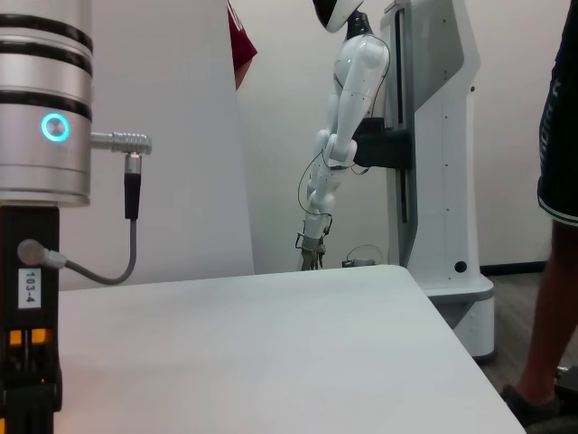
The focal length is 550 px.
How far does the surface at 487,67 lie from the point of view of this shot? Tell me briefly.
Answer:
Around 2726 millimeters.
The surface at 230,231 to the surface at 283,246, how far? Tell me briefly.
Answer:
Roughly 1941 millimeters.
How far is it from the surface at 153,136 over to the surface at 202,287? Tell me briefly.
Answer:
Approximately 218 millimeters.
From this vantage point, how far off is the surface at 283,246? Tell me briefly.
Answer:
Depth: 2719 millimeters.
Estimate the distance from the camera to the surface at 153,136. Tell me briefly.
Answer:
Somewhere near 751 millimeters.
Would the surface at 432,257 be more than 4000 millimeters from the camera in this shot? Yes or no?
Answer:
no
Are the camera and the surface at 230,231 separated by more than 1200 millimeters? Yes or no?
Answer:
no
